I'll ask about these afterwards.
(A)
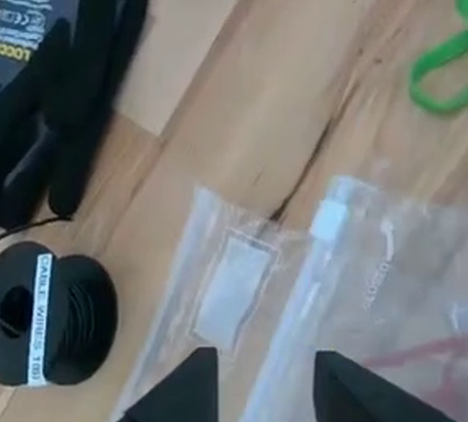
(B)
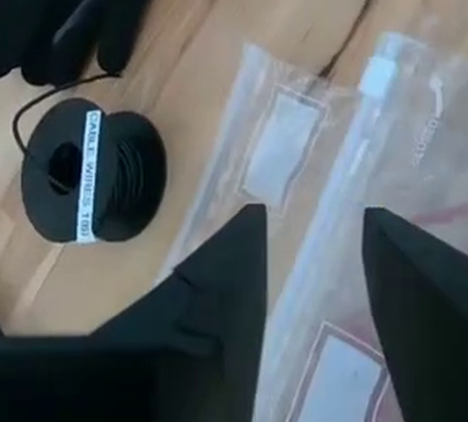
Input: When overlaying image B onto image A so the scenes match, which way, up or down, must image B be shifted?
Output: Down
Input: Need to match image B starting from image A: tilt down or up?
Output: Down
